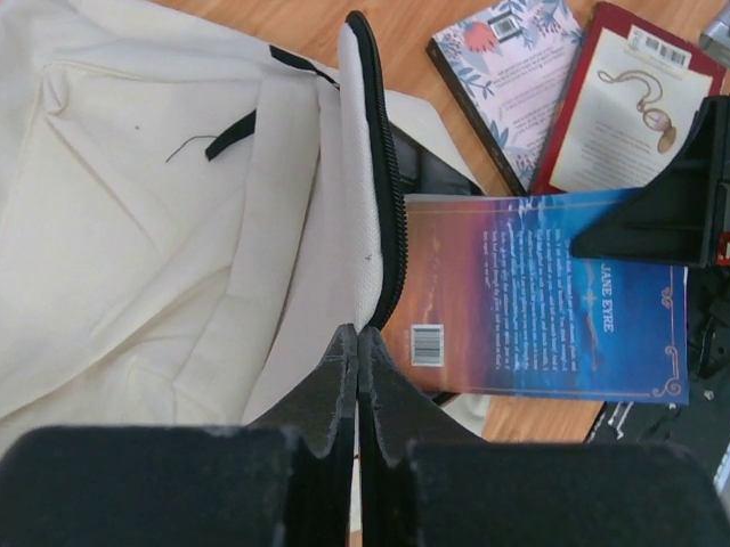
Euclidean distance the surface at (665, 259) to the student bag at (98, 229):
37.2cm
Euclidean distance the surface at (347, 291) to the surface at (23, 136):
31.4cm
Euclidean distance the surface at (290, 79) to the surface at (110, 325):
23.1cm
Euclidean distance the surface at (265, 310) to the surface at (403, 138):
17.3cm
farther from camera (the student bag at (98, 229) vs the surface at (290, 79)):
the surface at (290, 79)
